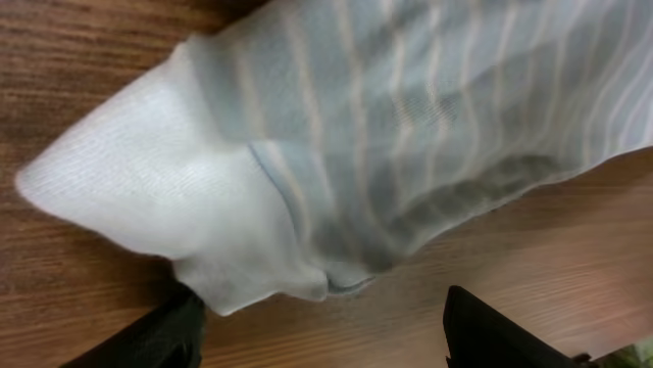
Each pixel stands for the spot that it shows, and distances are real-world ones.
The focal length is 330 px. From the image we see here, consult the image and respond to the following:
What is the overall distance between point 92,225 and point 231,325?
6.2 cm

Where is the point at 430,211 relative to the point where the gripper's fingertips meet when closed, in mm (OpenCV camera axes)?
(33, -26, 7)

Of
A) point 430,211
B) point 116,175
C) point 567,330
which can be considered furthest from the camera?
point 567,330

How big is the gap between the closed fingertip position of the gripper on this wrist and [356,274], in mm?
14

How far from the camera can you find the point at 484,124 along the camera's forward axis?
0.091 meters

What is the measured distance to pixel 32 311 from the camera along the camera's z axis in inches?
3.11

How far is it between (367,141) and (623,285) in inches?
12.92

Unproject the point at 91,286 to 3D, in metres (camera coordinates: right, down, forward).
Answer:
(-0.058, 0.025, 0.081)

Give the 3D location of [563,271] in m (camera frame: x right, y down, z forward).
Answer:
(0.146, 0.053, 0.202)

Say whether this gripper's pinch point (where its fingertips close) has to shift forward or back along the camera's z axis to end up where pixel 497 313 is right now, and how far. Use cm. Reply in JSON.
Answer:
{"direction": "back", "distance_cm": 2.0}

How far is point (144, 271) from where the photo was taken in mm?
84

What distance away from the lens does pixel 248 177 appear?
0.074 meters

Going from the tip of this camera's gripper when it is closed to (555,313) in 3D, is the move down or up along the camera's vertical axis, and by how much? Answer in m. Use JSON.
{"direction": "down", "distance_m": 0.066}

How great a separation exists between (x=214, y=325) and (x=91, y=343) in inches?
1.33

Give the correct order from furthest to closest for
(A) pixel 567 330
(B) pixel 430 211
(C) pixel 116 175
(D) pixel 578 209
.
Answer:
(A) pixel 567 330, (D) pixel 578 209, (B) pixel 430 211, (C) pixel 116 175

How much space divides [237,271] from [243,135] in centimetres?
3.9

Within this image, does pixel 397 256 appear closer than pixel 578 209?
Yes

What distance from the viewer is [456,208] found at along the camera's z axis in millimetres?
104

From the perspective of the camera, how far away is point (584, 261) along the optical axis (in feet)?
0.672

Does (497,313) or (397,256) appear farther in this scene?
(397,256)

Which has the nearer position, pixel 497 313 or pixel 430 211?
pixel 497 313

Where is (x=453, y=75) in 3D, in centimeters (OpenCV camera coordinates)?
(3.0, -2.6, 7.8)

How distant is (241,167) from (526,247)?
0.494 ft

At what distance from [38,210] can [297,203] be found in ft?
0.175

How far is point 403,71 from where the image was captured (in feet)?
0.231

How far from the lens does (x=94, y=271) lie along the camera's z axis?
7.8 centimetres

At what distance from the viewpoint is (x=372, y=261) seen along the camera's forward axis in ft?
0.336
